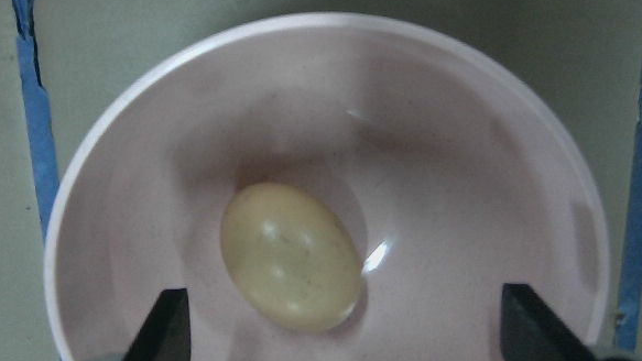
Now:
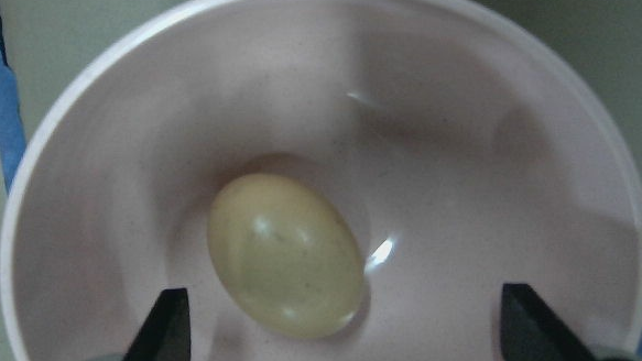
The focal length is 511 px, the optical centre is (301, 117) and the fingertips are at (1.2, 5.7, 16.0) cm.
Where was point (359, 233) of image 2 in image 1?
[356, 236]
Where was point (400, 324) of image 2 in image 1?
[395, 320]
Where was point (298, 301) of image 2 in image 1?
[301, 296]
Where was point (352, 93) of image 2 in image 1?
[351, 110]
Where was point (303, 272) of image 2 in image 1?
[306, 270]
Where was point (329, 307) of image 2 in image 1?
[329, 303]
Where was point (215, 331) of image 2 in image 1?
[226, 325]
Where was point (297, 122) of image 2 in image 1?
[301, 136]
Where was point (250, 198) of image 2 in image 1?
[258, 205]
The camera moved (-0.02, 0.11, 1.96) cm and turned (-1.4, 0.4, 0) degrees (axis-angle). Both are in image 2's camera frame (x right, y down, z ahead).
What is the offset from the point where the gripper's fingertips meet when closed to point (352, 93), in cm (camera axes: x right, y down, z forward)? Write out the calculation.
In image 1: (351, 110)
Lens distortion: small
With the camera's turn undone = (351, 110) rotated by (1.4, -0.4, 0) degrees = (347, 98)
Shift in x = 347 - 352 = -5 px, too small to triangulate
Estimated depth: about 16.9 cm
Right of the camera = (x - centre x) * depth / focal length = (352 - 301) * 16.9 / 511 = 1.7 cm
Down from the camera = (y - centre y) * depth / focal length = (93 - 117) * 16.9 / 511 = -0.8 cm
Offset = (right, down, depth) - fingertips = (1.7, -0.8, 16.9) - (1.2, 5.7, 16.0) = (0.5, -6.5, 0.9) cm
Between the fingers? no
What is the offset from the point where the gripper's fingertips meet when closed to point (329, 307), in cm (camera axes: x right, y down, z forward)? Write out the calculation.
In image 1: (329, 303)
Lens distortion: small
With the camera's turn undone = (329, 303) rotated by (1.4, -0.4, 0) degrees = (325, 289)
Shift in y = 289 - 307 = -18 px
Pixels from centre = 289 - 117 = 172 px
Depth = (focal length * move down - pixels from centre * move ahead) / shift = (511 * 0.11 - 172 * 1.96) / (-18) = (56.21 - 337.12) / (-18) = -280.91 / (-18) = 15.6 cm
Right of the camera = (x - centre x) * depth / focal length = (329 - 301) * 15.6 / 511 = 0.9 cm
Down from the camera = (y - centre y) * depth / focal length = (307 - 117) * 15.6 / 511 = 5.8 cm
Offset = (right, down, depth) - fingertips = (0.9, 5.8, 15.6) - (1.2, 5.7, 16.0) = (-0.3, 0.1, -0.4) cm
Between the fingers? yes
